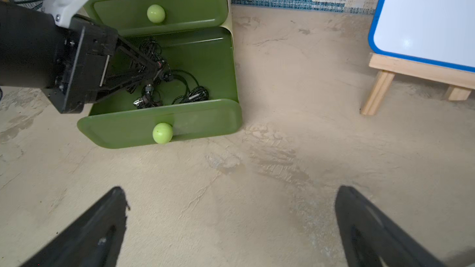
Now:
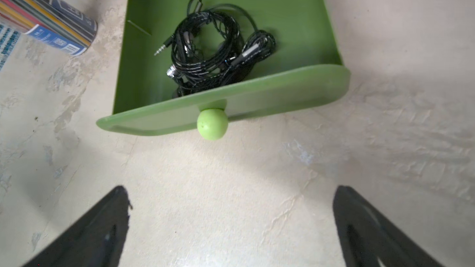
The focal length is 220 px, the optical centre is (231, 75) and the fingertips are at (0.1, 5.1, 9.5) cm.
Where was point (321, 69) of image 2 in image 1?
[226, 102]
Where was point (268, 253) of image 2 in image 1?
[183, 223]
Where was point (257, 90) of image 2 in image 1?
[194, 110]
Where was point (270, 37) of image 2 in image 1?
[206, 92]
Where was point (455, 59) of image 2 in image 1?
[293, 117]
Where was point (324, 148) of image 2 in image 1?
[227, 158]
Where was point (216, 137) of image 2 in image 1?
[165, 143]
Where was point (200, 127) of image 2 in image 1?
[156, 133]
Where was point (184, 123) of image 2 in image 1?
[137, 139]
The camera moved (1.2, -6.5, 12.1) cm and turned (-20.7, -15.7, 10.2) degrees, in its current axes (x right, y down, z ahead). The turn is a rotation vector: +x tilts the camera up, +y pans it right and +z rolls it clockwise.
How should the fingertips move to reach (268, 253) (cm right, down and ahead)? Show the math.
In image 1: (183, 223)
Lens distortion: small
Without the rotation = (183, 223) rotated by (20.7, 15.7, -10.2) degrees = (263, 126)
Disparity in y = 126 - 253 = -127 px
Pixels from centre = 126 - 75 = 51 px
Depth = (focal length * move down - pixels from centre * move ahead) / disparity = (220 * (-6.5) - 51 * 12.1) / (-127) = (-1430 - 617.1) / (-127) = -2047.1 / (-127) = 16.1 cm
Right of the camera ~ 2.7 cm
Down from the camera ~ 12.1 cm
From the fingertips = (right, down, depth) - fingertips = (2.7, 12.1, 16.1) - (0.1, 5.1, 9.5) = (2.6, 7.0, 6.6) cm
Between the fingers? no
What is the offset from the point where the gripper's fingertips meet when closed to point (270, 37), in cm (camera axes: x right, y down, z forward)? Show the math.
In image 1: (206, 92)
Lens distortion: small, but non-square pixels can throw off triangulation
Depth ~ 20.3 cm
Right of the camera ~ 3.5 cm
Down from the camera ~ -3.2 cm
From the fingertips = (right, down, depth) - fingertips = (3.5, -3.2, 20.3) - (0.1, 5.1, 9.5) = (3.4, -8.3, 10.8) cm
Between the fingers? no
